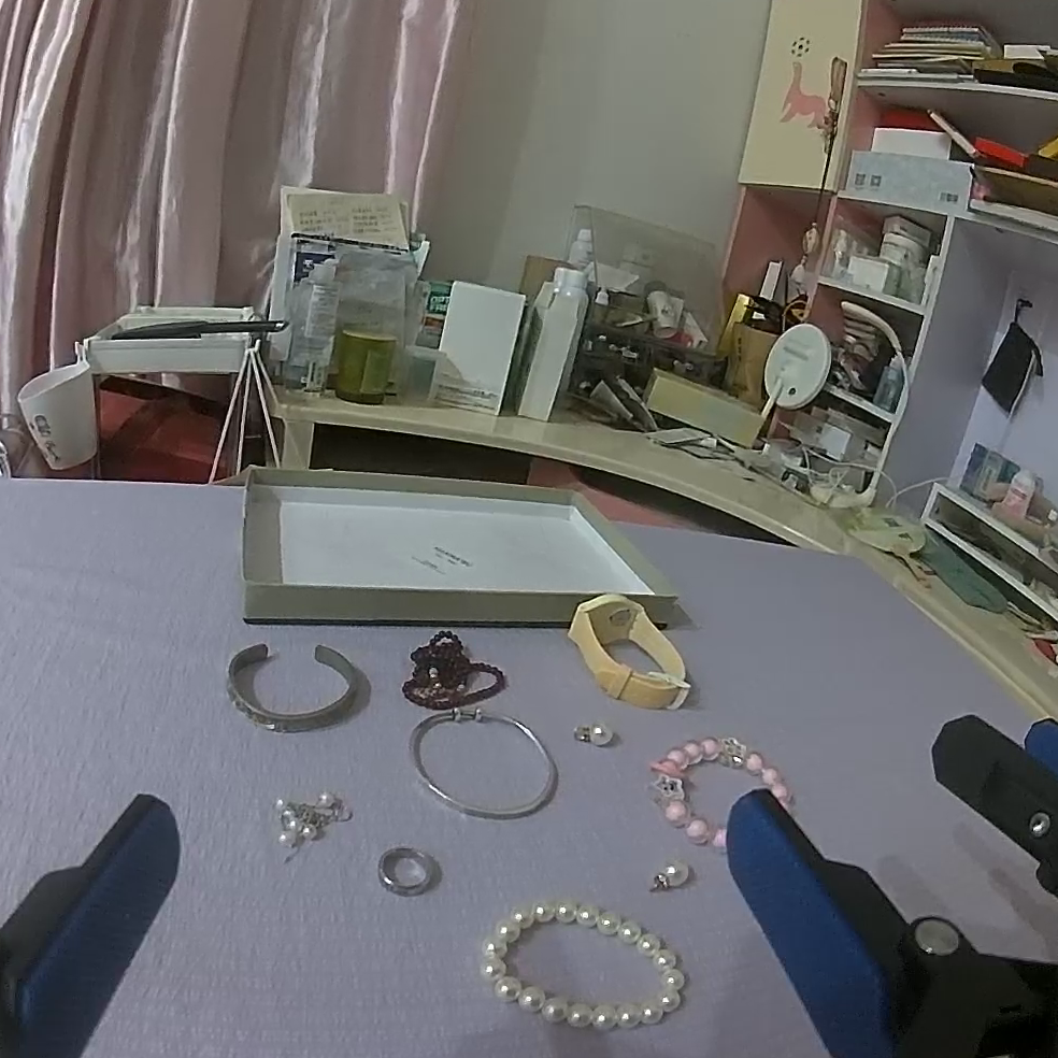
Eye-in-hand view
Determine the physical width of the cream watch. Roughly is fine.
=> Best guess: 8 centimetres.
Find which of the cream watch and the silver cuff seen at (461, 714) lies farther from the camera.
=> That would be the cream watch.
